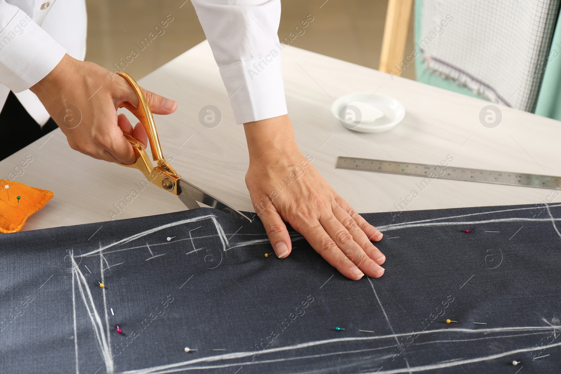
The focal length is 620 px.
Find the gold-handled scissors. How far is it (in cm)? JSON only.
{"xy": [162, 166], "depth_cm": 68.3}
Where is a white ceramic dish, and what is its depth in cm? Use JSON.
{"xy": [372, 115], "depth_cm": 84.9}
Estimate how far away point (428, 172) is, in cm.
77.6
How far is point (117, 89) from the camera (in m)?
0.679
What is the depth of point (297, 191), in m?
0.711
